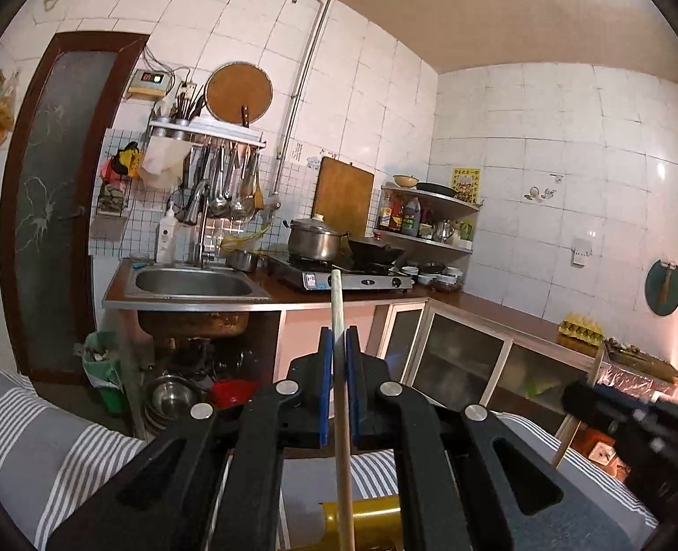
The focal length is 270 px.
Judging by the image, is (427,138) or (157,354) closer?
(157,354)

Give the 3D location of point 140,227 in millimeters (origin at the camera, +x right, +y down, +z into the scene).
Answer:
(-928, -218, 1026)

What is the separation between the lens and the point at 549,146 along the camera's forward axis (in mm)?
1336

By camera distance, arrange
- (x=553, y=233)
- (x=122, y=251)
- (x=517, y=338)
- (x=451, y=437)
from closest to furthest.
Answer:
(x=451, y=437), (x=122, y=251), (x=517, y=338), (x=553, y=233)

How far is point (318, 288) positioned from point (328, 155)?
0.91m

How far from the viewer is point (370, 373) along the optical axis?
0.09 metres

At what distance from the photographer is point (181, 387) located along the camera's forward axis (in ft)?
2.98

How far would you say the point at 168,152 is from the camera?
892 mm

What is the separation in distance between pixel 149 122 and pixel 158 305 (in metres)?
0.84

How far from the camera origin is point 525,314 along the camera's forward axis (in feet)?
4.86

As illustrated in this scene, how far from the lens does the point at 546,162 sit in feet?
4.49

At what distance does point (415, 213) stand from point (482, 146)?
0.82 m

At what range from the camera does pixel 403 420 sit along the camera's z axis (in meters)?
0.06

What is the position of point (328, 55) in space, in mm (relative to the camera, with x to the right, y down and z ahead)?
(-67, -1398, 1335)

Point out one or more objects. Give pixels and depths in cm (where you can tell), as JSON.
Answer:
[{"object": "grey-and-white striped cloth", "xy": [50, 434]}, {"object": "pale wooden chopstick", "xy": [339, 305]}, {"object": "steel sink", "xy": [192, 283], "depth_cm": 93.3}, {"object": "yellow slotted utensil holder", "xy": [374, 523]}, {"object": "gas stove", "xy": [352, 278], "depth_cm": 122.2}]

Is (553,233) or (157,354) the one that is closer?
(157,354)

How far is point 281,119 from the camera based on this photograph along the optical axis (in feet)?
4.30

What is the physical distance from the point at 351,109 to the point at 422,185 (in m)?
0.72
